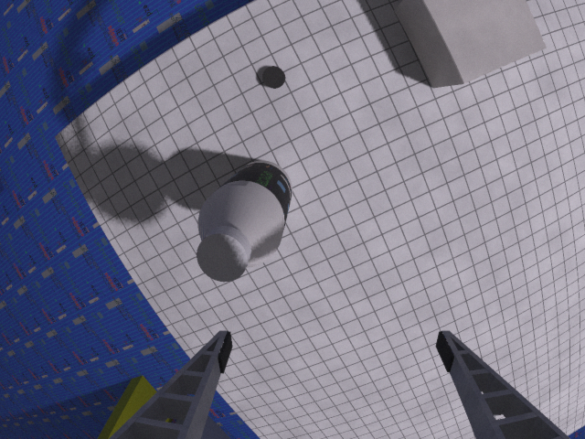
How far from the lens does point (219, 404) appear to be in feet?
5.083

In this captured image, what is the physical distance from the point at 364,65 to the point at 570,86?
9.94 inches

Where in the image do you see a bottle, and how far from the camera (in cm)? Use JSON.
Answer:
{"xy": [243, 220], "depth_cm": 21.5}

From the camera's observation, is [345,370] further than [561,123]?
Yes

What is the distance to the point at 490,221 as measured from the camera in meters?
0.353

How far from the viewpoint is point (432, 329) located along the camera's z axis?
15.72 inches

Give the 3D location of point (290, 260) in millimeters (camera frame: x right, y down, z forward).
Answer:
(-3, 44, 380)

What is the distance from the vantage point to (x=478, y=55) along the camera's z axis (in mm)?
233

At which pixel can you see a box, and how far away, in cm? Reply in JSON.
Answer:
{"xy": [468, 36], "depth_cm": 22.9}

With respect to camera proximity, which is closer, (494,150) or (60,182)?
(494,150)

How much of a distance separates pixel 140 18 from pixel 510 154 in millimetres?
1241

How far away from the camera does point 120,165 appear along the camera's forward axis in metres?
0.358

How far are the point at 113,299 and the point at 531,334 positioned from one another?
151.8cm

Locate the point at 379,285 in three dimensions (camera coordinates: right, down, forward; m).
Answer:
(0.098, 0.075, 0.384)

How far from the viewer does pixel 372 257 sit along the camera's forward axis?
373 millimetres

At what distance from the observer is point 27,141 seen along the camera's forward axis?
119.6 cm

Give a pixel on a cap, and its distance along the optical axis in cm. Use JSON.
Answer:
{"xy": [273, 77], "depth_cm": 31.0}

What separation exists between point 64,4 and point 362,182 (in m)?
1.449

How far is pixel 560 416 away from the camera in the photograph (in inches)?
18.00

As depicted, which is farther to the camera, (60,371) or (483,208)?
(60,371)
